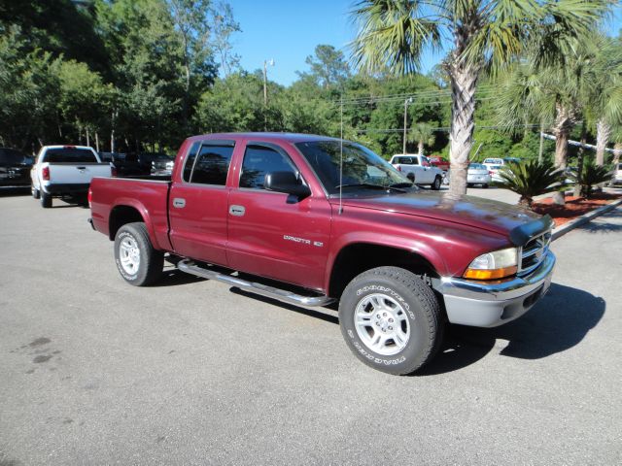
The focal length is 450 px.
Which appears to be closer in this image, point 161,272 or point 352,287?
point 352,287

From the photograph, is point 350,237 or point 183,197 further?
point 183,197

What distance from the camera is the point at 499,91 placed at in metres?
13.2

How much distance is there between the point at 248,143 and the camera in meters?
4.56

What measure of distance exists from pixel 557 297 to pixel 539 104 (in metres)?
9.38

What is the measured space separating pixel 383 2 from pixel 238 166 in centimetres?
512

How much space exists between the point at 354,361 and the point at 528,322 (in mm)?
2029

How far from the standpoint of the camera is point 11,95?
66.5 feet

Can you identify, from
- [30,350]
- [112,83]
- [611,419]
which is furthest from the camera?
[112,83]

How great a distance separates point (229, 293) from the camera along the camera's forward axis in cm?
546

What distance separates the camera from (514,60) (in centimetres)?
726

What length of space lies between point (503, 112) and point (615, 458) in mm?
12243

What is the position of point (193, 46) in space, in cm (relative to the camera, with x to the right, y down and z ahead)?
(-871, -1392, 3381)

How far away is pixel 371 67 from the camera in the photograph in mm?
7781

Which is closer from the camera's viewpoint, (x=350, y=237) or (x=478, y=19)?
(x=350, y=237)

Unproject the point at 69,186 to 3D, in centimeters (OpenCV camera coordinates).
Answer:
(-686, -131, 1291)

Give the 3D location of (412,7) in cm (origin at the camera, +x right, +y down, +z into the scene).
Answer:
(173, -386, 776)

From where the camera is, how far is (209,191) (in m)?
4.71

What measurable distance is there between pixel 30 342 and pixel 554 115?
1386 cm

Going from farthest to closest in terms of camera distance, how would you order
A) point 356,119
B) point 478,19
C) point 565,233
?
point 356,119
point 565,233
point 478,19

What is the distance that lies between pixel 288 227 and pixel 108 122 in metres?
25.3

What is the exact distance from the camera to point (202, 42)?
34.2m

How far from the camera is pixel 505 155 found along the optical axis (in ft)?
160
